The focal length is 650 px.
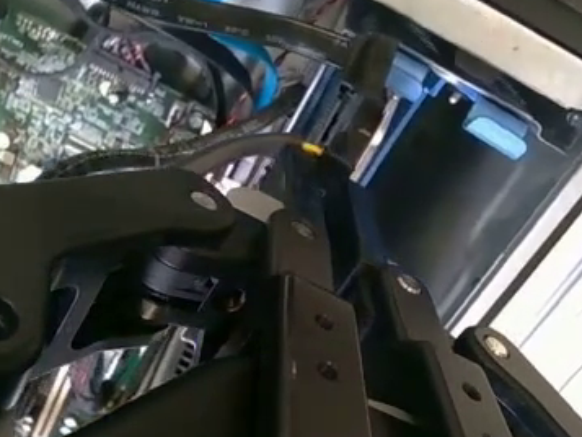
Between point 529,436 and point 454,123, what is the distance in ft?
0.43

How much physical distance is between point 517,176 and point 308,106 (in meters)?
0.07

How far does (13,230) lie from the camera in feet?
0.28

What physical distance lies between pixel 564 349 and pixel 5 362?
1.206ft

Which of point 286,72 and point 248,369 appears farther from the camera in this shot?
point 286,72

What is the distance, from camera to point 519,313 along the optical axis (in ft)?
1.21

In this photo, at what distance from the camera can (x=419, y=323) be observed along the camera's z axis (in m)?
0.11

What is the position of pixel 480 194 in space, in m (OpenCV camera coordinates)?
(0.064, -0.008, 0.220)

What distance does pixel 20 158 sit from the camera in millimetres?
340

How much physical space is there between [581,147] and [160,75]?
21.1 centimetres

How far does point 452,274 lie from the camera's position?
0.21m

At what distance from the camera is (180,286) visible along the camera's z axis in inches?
4.35

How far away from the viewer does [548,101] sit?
162mm

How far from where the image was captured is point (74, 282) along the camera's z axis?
93 millimetres

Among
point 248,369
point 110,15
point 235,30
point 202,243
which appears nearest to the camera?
point 248,369

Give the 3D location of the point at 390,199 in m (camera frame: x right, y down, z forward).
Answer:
(0.035, -0.007, 0.227)

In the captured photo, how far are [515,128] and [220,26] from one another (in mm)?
79

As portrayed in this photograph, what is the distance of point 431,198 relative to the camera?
8.99 inches

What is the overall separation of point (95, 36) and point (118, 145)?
55mm

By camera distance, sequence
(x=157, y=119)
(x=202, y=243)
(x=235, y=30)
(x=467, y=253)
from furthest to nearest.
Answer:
(x=157, y=119) → (x=467, y=253) → (x=235, y=30) → (x=202, y=243)

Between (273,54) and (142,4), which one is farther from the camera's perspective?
(273,54)

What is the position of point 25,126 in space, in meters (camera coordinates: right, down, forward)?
(-0.137, -0.047, 0.332)

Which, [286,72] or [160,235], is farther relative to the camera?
[286,72]
